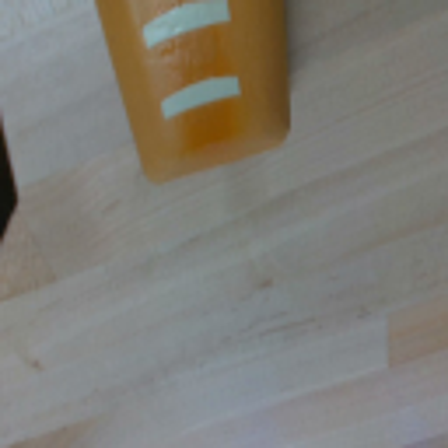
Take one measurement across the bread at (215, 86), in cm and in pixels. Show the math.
True size ≈ 4.5 cm
Endpoints: (125, 91), (289, 83)
Size in the image = √((289 − 125)² + (91 − 83)²) = 164 px
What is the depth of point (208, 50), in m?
0.104
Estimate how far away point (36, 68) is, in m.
0.130
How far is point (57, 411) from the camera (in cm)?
21.9
